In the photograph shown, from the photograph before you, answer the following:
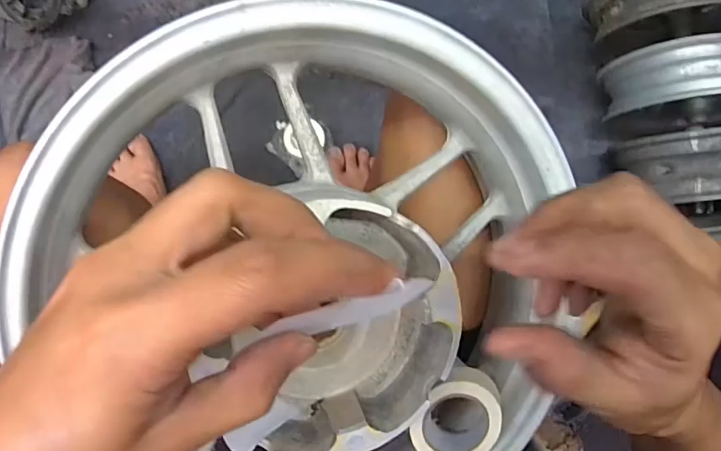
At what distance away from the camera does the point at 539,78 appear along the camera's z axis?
2.901ft

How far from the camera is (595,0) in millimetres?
746

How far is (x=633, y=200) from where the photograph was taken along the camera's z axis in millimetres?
152

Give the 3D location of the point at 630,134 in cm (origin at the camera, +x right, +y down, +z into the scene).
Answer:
(55.5, -15.2, 92.7)

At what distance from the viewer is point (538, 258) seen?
151mm

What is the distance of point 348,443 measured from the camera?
0.26 meters

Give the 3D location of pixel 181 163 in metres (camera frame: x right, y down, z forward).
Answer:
(-0.284, -0.098, 0.783)

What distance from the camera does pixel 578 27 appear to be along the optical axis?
906 mm

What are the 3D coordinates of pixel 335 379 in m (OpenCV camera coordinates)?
(-0.011, 0.090, 0.294)

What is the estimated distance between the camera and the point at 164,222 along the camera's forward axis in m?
0.14

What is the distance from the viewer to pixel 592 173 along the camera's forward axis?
2.902ft

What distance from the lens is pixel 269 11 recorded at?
0.25 m
